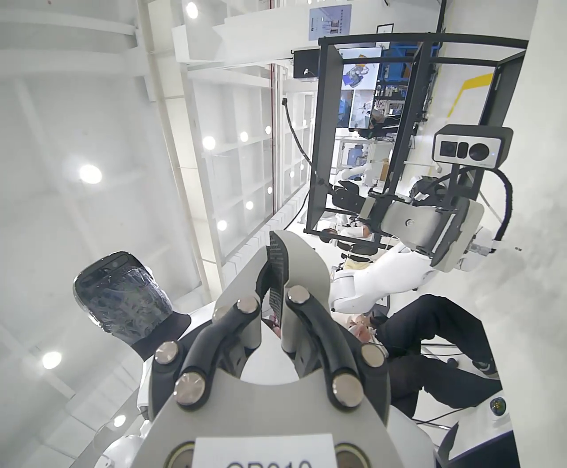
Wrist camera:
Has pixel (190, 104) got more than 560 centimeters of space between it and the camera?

No.

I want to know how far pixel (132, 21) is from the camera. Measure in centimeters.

223.8 centimeters.

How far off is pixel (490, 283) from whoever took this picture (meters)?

0.329 meters.

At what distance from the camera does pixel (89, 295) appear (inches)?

16.9 inches.

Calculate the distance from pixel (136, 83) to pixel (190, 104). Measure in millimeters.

678 millimeters.

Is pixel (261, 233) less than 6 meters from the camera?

Yes.

